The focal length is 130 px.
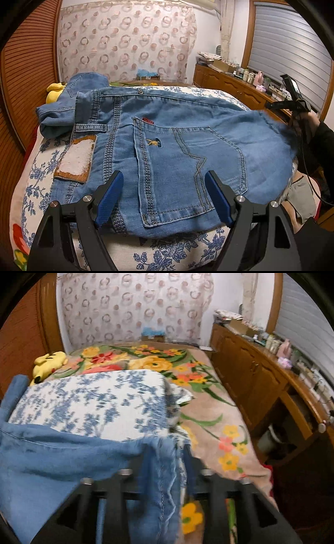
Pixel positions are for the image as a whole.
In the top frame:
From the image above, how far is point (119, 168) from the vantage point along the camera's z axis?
0.419 ft

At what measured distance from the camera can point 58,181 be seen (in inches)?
4.17

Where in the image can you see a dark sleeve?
(321, 135)

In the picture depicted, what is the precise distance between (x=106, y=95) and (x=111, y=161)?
10.6 centimetres

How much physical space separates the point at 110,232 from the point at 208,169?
134 mm

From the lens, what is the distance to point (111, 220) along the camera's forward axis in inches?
3.53

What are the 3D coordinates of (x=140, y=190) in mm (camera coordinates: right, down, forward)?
(-23, 50, 121)

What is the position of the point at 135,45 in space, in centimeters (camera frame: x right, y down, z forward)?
(-41.5, -138.9, 149.7)

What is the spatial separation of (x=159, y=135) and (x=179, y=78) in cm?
213.9

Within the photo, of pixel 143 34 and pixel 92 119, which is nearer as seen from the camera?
pixel 92 119

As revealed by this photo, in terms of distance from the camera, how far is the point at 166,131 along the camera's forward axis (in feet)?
0.659

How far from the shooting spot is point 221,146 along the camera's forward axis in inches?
7.54

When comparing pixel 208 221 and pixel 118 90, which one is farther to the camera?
pixel 118 90

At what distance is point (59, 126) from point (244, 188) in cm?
29.4

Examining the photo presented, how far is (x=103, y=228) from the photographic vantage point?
0.292 ft

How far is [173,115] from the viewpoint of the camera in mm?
228

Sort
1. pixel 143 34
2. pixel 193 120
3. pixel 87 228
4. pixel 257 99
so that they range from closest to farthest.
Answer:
pixel 87 228 < pixel 193 120 < pixel 257 99 < pixel 143 34

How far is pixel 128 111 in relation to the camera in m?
0.197
